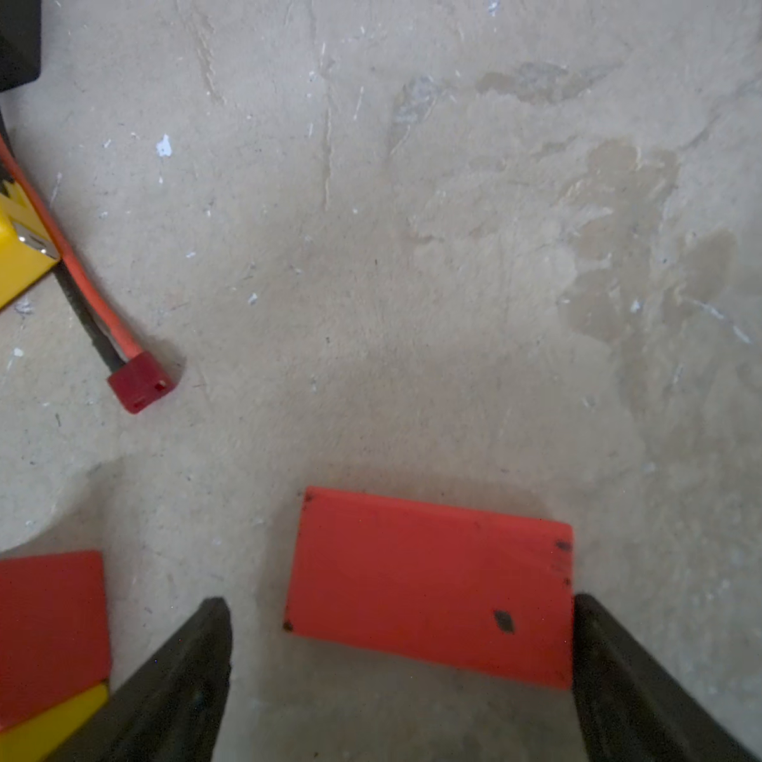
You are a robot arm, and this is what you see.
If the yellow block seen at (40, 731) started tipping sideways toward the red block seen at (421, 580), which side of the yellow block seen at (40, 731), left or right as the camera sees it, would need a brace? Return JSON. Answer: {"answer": "right"}
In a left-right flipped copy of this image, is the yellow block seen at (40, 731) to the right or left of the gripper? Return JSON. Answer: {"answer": "right"}
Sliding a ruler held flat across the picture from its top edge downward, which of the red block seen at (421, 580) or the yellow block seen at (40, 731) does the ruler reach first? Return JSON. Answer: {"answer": "the red block"}
